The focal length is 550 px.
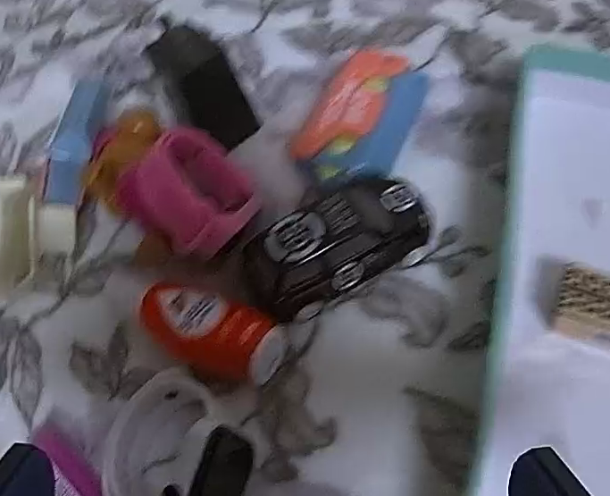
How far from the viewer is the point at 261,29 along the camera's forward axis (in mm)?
293

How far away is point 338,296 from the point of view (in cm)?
19.7

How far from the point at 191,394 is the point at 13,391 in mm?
87

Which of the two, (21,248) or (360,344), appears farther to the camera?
(21,248)

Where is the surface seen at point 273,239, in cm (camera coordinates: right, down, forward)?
(-1.1, -0.3, 18.8)

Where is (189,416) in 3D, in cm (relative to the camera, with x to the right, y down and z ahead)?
(-4.0, 5.8, 18.2)

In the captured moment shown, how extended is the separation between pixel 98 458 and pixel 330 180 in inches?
5.54

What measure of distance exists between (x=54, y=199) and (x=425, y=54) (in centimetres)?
18.7

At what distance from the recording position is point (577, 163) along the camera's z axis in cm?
20.9

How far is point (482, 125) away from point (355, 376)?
125mm

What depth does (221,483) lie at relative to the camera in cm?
15.2

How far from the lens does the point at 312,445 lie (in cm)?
17.4

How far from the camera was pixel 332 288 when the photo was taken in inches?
7.60

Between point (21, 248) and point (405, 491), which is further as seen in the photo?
point (21, 248)

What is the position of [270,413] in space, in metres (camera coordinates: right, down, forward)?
(-0.012, 0.057, 0.182)

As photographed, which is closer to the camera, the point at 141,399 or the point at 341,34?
the point at 141,399

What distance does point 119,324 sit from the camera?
21.1 centimetres

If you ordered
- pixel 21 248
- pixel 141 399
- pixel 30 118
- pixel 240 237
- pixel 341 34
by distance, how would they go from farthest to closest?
1. pixel 30 118
2. pixel 341 34
3. pixel 21 248
4. pixel 240 237
5. pixel 141 399

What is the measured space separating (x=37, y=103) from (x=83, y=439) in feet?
0.716

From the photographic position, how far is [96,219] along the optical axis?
0.244m

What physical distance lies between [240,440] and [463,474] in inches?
2.84

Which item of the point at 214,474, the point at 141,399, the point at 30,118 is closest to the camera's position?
the point at 214,474

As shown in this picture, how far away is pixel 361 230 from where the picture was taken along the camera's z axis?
18.4cm
